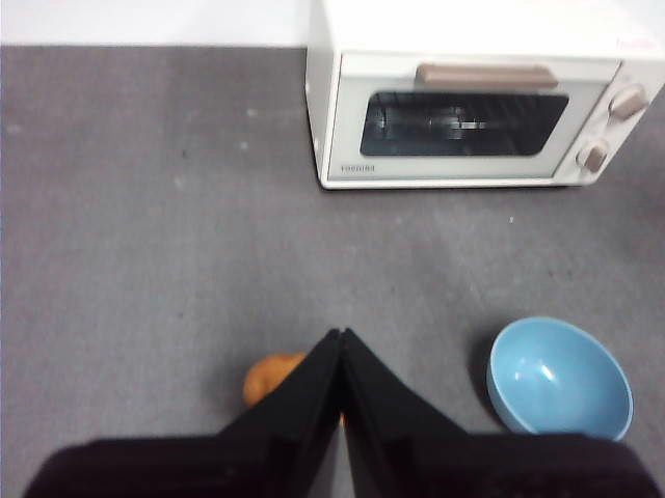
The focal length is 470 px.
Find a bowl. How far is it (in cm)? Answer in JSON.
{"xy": [560, 377], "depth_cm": 45.0}
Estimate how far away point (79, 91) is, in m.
0.659
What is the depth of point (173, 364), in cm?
42.7
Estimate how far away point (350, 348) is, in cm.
11.6
